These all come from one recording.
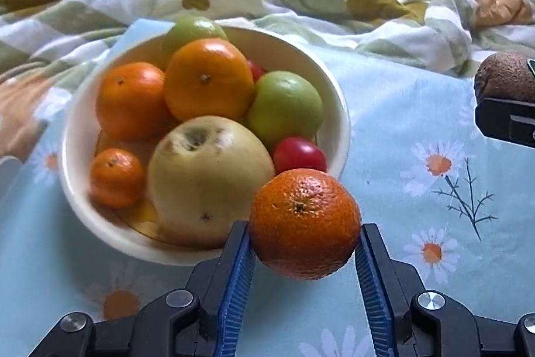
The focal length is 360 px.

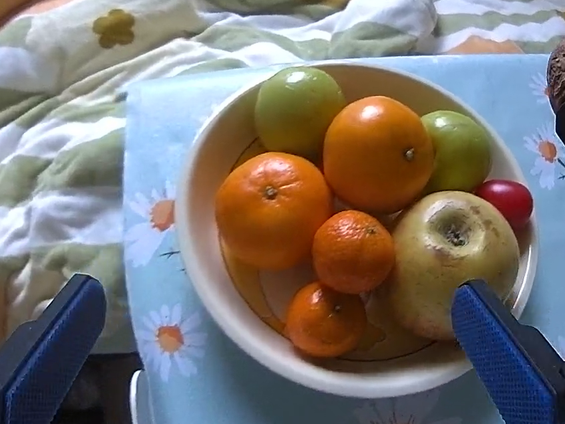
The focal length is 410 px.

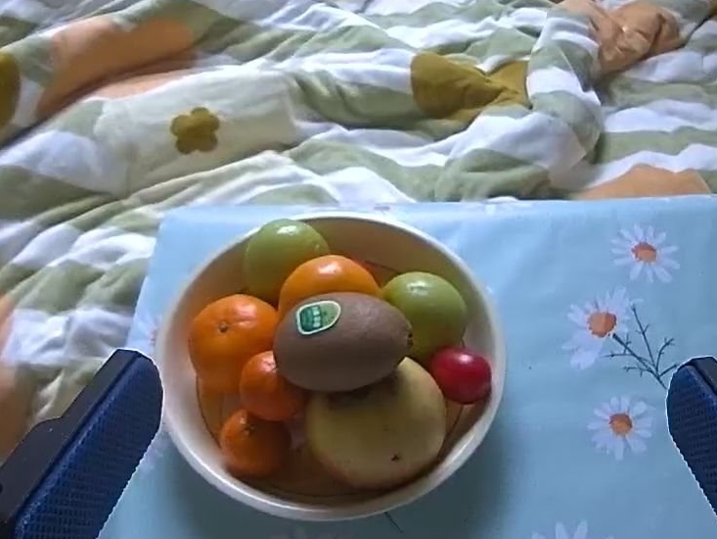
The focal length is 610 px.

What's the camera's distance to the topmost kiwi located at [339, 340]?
10.2 inches.

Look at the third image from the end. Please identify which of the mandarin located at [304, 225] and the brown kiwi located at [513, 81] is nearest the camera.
The mandarin.

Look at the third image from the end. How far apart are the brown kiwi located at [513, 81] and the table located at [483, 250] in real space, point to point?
5.2 inches.

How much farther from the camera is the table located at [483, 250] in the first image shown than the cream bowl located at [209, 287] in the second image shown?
1.9 inches.

